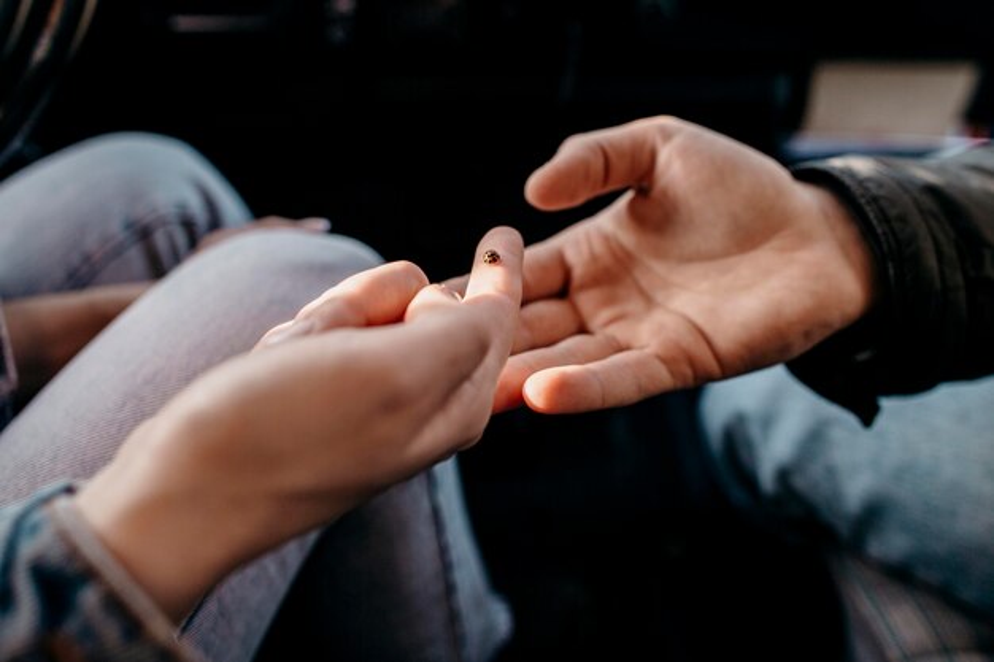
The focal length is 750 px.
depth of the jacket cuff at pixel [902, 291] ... 36.5 cm
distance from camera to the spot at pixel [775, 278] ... 37.5 cm
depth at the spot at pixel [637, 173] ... 38.1 cm
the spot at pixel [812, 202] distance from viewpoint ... 39.8 cm
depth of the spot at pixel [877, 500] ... 36.7 cm
